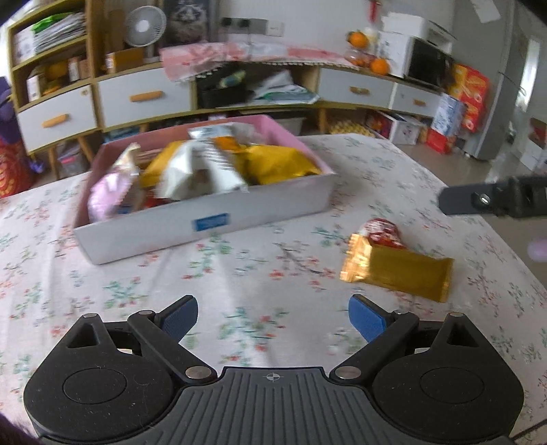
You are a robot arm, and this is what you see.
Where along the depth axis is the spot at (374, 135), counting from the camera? 129.7 cm
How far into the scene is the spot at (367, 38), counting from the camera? 101.4 cm
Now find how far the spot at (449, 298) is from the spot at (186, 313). 22.5 cm
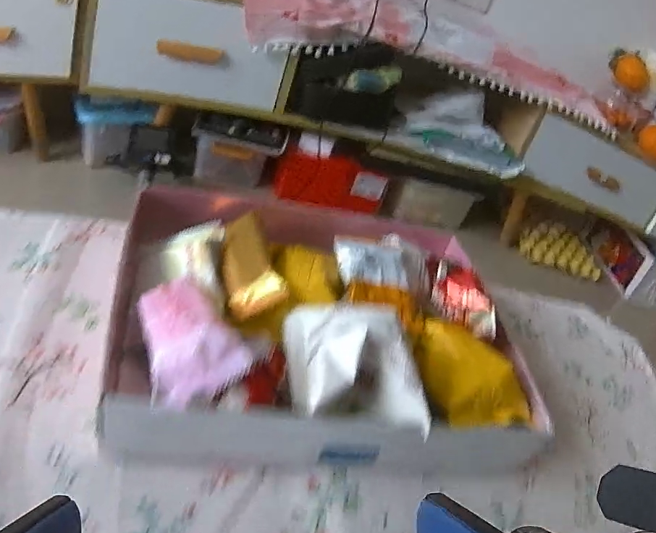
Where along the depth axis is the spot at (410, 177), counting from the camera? 116.2 cm
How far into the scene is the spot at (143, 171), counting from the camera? 94.2 cm
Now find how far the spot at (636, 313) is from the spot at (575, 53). 72.8 cm
